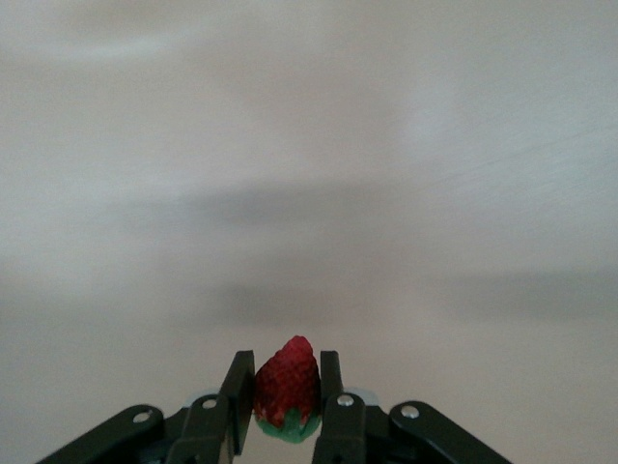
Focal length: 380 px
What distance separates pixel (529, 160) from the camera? Roughly 10.1 inches
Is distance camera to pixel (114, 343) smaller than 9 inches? No
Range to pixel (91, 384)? Roughly 14.4 inches
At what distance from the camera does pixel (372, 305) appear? Roughly 11.7 inches
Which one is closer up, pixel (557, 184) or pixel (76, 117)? Pixel (557, 184)
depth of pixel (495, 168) Roughly 10.3 inches
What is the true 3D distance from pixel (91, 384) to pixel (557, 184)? Roughly 17.5 inches
